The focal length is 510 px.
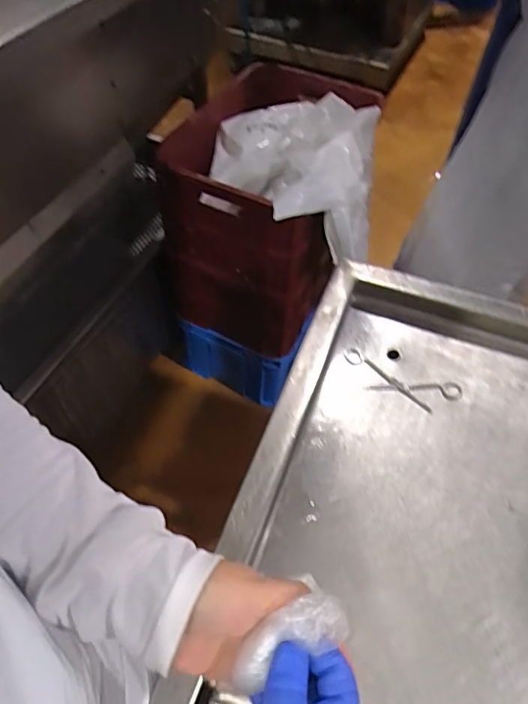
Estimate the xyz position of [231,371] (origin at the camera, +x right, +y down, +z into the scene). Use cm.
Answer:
(-9.6, 5.7, 150.3)

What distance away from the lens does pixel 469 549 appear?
0.57 meters

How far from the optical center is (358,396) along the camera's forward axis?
673 mm

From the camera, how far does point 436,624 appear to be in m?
0.53

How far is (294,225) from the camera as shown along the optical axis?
979 mm

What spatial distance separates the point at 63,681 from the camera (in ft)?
0.95

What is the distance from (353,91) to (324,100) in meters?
0.13

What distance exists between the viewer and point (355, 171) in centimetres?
102.4

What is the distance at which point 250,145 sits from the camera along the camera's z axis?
1093 mm

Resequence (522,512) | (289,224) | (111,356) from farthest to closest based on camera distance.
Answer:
(111,356) > (289,224) > (522,512)

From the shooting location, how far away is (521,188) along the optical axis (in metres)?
0.96

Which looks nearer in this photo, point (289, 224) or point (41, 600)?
point (41, 600)

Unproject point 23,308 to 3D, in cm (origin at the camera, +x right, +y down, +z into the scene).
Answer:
(-55.3, -10.1, 117.0)

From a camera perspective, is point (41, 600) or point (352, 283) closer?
point (41, 600)

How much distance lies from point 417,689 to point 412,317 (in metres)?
0.46

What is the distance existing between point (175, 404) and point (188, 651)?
4.146 feet

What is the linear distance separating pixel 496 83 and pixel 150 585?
3.301 ft

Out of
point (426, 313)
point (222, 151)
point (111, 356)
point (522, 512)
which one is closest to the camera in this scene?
point (522, 512)

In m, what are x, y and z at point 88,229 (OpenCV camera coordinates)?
(-0.424, -0.297, 1.230)

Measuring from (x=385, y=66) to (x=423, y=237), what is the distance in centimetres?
174.9

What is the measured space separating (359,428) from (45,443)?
40.0 centimetres

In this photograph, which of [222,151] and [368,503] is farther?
[222,151]

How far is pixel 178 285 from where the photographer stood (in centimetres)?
129.1
